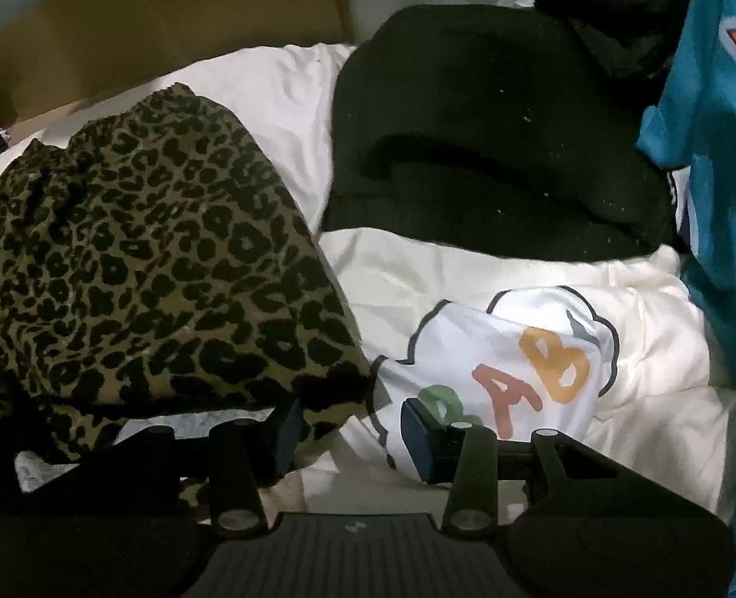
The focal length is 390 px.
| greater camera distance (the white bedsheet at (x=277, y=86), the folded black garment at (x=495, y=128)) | the white bedsheet |
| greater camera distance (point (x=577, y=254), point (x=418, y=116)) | point (x=418, y=116) |
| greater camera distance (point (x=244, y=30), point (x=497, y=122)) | point (x=244, y=30) |
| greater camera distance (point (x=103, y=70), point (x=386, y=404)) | point (x=103, y=70) |
